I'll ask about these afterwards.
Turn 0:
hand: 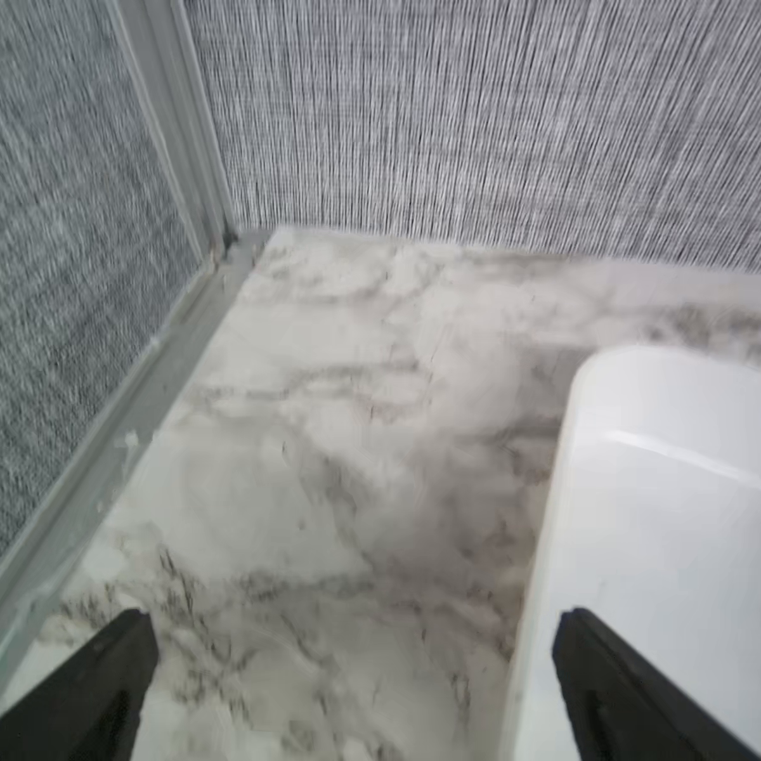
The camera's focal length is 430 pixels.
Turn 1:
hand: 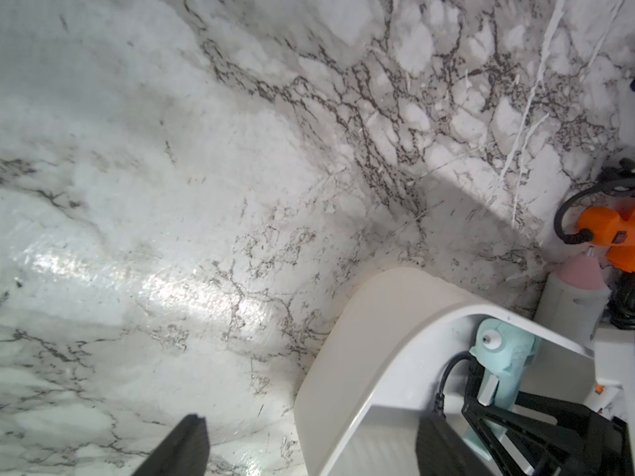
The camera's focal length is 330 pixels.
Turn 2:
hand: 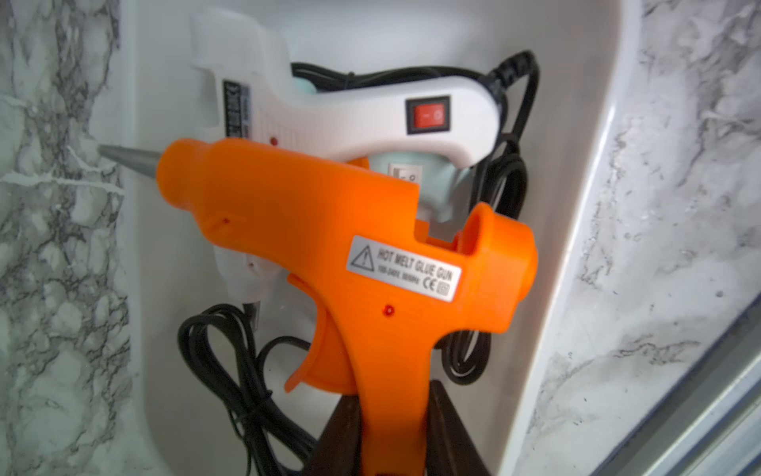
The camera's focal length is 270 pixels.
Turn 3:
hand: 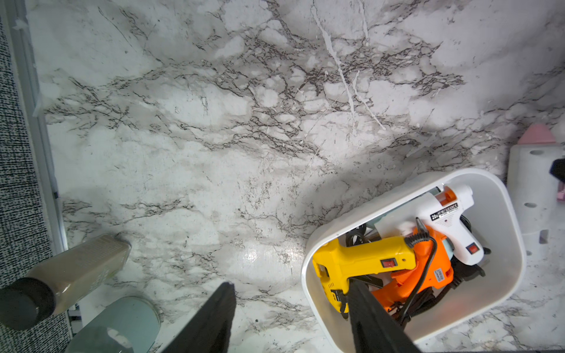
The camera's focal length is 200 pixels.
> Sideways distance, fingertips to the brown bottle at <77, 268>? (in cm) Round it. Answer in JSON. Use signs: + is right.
{"right_cm": -23}
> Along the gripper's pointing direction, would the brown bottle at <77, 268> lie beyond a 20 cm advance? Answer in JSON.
{"estimate": false}
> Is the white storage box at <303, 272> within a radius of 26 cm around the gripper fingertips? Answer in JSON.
{"estimate": true}
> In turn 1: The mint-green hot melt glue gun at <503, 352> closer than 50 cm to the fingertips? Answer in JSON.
{"estimate": true}
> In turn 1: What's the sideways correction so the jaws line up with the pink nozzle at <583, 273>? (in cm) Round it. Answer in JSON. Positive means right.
{"right_cm": 23}
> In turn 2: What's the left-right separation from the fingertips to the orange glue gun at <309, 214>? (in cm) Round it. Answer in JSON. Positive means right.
{"right_cm": -2}
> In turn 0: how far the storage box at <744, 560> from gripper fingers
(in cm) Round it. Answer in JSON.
{"estimate_cm": 25}
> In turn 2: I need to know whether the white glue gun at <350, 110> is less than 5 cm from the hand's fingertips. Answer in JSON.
{"estimate": false}
